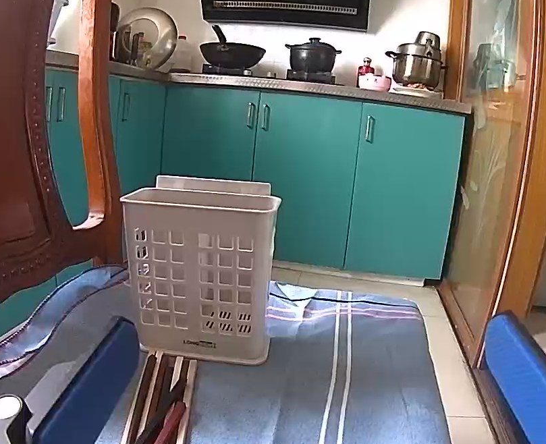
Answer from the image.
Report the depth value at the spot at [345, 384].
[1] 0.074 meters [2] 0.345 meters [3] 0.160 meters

2

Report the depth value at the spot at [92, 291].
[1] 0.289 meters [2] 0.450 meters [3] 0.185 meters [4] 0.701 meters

2

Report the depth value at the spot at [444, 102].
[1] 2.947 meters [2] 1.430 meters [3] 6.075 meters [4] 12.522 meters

2

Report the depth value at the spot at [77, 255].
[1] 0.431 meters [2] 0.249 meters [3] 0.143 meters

1

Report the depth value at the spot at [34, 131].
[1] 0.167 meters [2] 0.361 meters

2

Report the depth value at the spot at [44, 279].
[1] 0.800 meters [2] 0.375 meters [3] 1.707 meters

2

